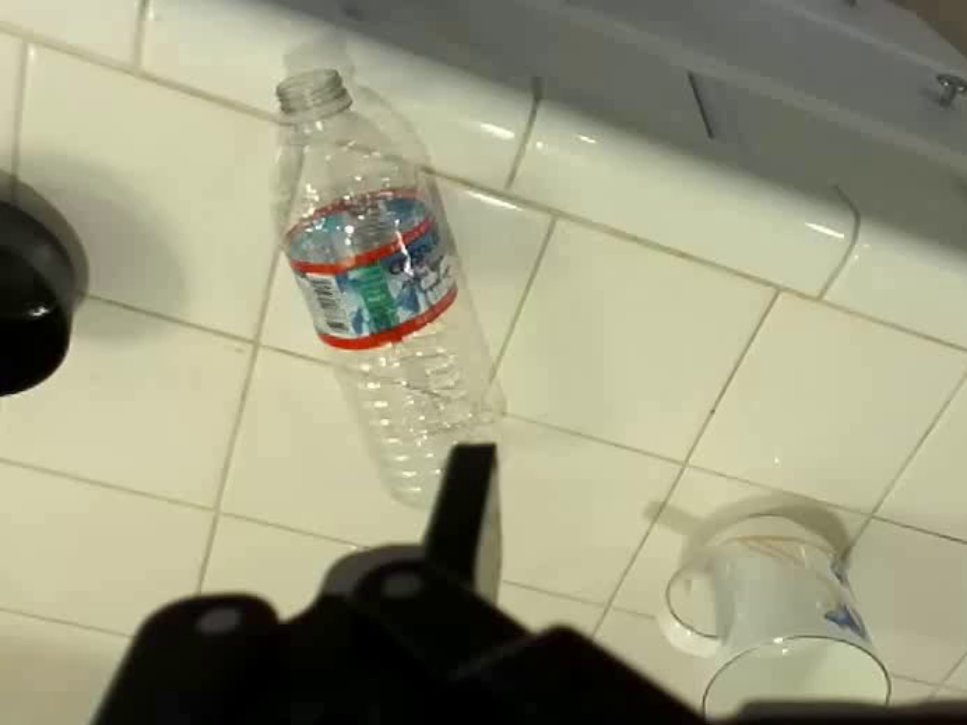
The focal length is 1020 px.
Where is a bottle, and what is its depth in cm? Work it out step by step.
Pixel: (361, 214)
Opposite edges: (308, 308), (457, 259)
Apparent span = √((457 − 308)² + (308 − 259)²) = 157 px
Real span ≈ 6.4 cm
Depth = focal length × real span ÷ apparent span = 1020 × 6.4 ÷ 157 = 41.6 cm
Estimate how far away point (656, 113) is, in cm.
49.6
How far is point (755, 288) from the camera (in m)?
0.48
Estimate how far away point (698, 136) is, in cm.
47.9
